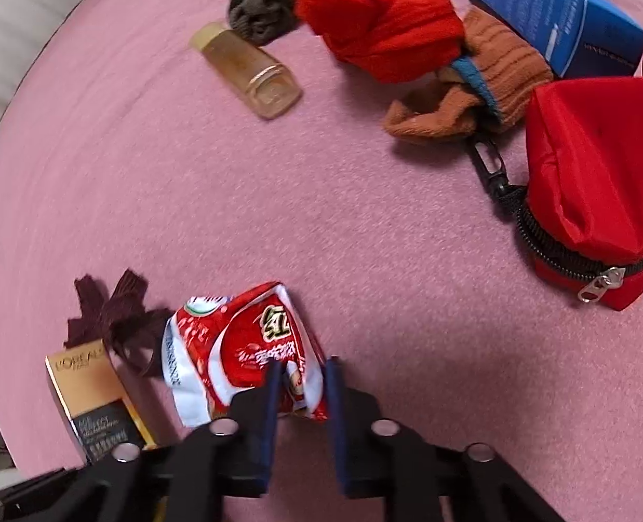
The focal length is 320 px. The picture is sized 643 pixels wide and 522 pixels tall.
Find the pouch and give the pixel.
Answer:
(614, 178)

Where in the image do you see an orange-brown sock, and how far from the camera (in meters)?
[483,90], 0.104 meters

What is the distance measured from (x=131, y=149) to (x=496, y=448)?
0.294m

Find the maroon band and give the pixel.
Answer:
[115, 313]

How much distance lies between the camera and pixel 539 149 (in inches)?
3.22

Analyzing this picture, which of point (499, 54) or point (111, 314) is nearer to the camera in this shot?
point (499, 54)

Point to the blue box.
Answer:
(541, 7)

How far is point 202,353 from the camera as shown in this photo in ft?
0.363

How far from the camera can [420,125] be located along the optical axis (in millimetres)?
118

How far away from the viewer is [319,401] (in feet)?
0.348

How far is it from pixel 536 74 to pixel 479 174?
0.189 feet

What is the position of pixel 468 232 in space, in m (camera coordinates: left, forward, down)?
(-0.061, 0.122, -0.013)

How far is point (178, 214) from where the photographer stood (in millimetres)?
173

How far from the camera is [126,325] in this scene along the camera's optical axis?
0.146 metres

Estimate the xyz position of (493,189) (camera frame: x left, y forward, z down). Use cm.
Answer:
(-7.2, 11.8, -3.1)

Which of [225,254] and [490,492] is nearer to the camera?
[490,492]

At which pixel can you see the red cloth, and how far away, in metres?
(380, 26), 0.099 metres

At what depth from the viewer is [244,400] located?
0.087 m

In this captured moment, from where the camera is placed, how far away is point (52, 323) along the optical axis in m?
0.200

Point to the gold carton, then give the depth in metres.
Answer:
[94,396], 0.112 metres

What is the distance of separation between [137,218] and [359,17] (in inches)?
6.85

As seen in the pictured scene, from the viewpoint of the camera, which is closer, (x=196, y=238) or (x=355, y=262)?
(x=355, y=262)

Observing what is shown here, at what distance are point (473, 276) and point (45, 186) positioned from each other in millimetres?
419
